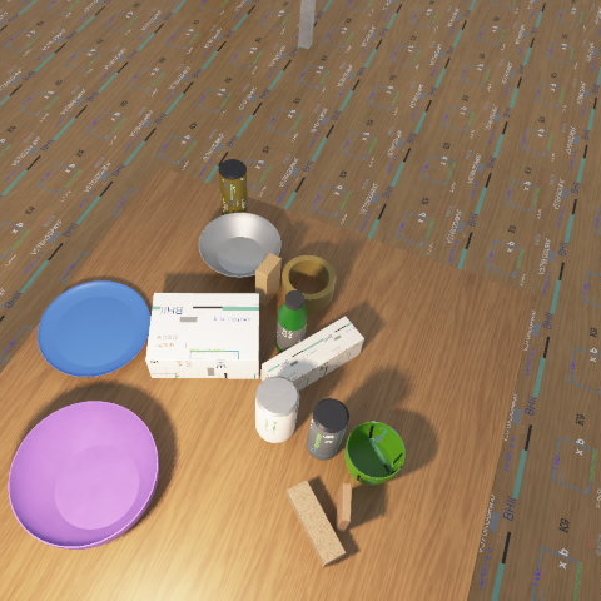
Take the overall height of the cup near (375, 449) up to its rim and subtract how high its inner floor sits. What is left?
about 6.2 centimetres
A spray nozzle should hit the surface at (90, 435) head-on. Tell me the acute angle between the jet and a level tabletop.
about 41 deg
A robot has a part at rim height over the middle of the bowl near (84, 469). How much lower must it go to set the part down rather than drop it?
about 8.4 centimetres
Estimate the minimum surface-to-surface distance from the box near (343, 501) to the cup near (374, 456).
about 2.5 centimetres
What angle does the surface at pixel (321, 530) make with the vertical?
about 90 deg
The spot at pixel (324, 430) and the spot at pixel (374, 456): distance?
about 15.7 centimetres
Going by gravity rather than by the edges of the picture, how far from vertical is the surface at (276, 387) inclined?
about 90 deg
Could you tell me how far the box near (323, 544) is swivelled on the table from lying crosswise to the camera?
about 61 deg
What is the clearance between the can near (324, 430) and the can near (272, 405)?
about 2.4 centimetres
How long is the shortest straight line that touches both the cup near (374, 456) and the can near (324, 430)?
about 0.8 centimetres
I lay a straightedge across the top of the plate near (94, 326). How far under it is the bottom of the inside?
about 1.4 centimetres
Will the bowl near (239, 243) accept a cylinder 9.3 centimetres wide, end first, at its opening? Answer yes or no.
yes
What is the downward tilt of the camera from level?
about 57 deg
